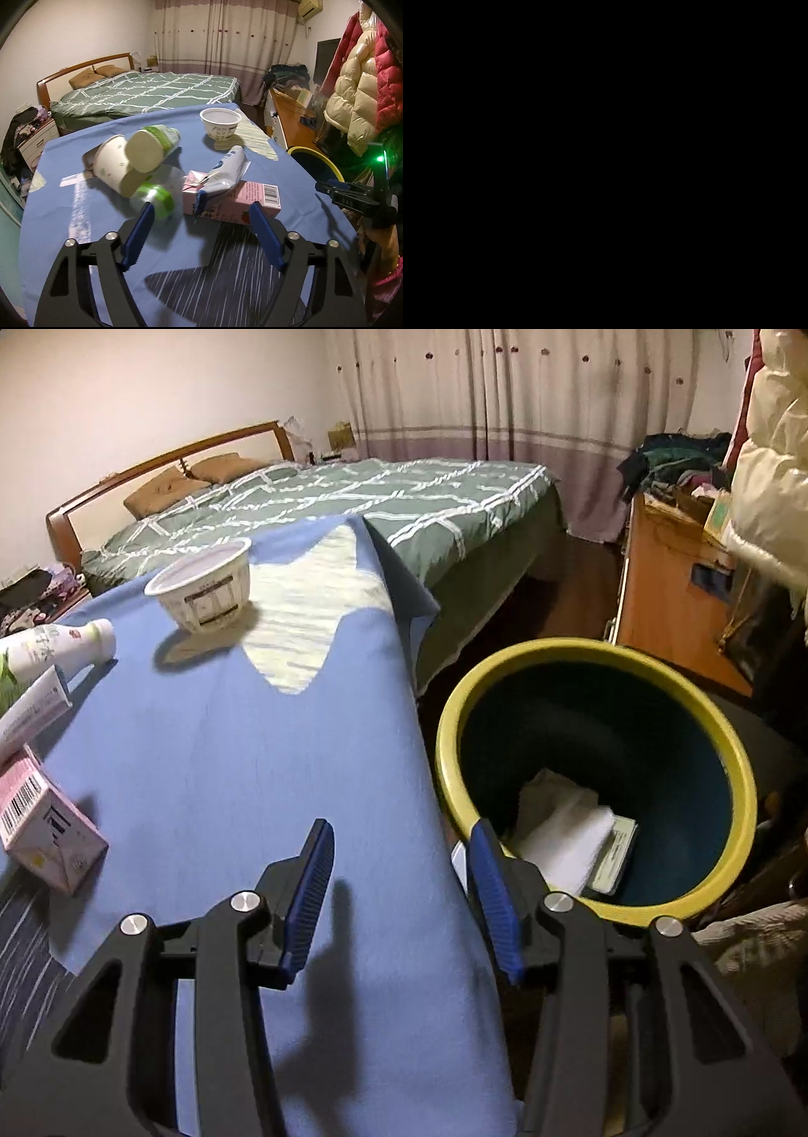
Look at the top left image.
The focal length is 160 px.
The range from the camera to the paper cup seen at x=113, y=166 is one hundred ninety-seven millimetres.
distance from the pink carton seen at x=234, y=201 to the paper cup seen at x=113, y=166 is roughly one hundred sixty-nine millimetres
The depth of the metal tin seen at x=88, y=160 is two hundred forty-three millimetres.
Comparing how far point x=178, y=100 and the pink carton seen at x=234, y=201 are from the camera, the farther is point x=178, y=100.
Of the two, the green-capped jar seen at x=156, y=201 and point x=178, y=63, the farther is point x=178, y=63.
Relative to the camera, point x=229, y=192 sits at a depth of one hundred seventy-two millimetres.
